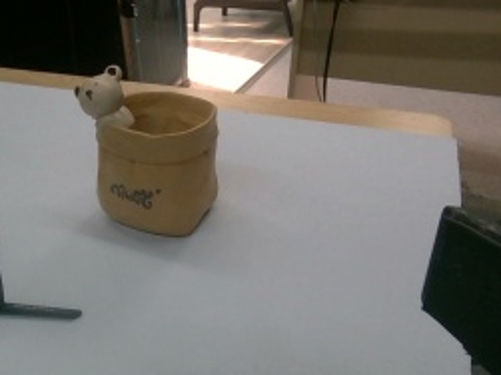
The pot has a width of 75 mm.
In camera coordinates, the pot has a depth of 265 mm.
